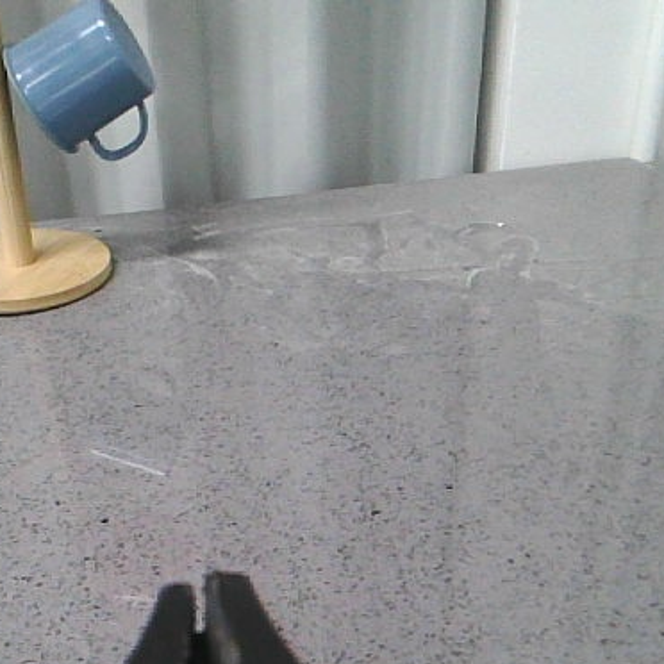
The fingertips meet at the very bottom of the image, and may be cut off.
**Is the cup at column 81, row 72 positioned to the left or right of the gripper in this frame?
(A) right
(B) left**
(B) left

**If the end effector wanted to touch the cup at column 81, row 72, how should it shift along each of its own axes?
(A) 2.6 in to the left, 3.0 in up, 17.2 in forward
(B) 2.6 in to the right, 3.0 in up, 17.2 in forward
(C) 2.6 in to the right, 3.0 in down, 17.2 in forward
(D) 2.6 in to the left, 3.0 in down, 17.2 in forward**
(A) 2.6 in to the left, 3.0 in up, 17.2 in forward

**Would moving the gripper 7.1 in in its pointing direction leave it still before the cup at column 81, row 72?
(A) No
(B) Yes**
(B) Yes

